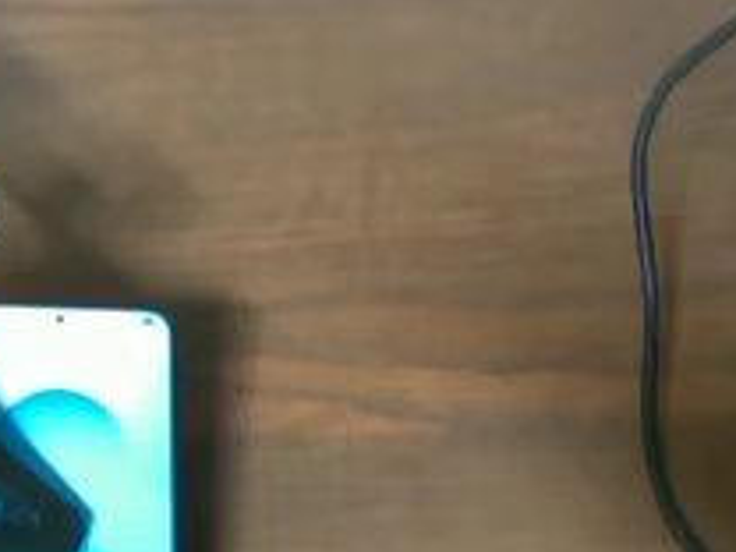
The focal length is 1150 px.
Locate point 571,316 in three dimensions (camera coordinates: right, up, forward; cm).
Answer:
(6.8, -1.5, 40.6)

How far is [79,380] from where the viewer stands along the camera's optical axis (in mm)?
357

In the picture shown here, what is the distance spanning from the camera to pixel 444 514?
377mm

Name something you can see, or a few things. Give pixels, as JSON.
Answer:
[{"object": "thin black charger cable", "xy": [652, 299]}]

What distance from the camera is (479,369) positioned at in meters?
0.401

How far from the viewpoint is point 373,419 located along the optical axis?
1.307 feet

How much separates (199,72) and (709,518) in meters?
0.273

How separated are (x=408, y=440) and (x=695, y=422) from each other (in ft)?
0.300

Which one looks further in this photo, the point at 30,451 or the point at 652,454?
the point at 652,454

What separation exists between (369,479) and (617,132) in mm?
159

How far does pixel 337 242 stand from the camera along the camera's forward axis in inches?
17.26

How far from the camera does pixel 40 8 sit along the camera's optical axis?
1.743 ft

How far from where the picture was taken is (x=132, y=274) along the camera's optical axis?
1.465 feet

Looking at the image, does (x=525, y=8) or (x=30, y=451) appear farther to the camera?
(x=525, y=8)

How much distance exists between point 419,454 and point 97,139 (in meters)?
0.201

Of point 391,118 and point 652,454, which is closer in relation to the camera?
point 652,454

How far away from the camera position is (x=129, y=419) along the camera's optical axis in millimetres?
357

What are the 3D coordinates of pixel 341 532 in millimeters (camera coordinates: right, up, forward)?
(-9, -86, 379)
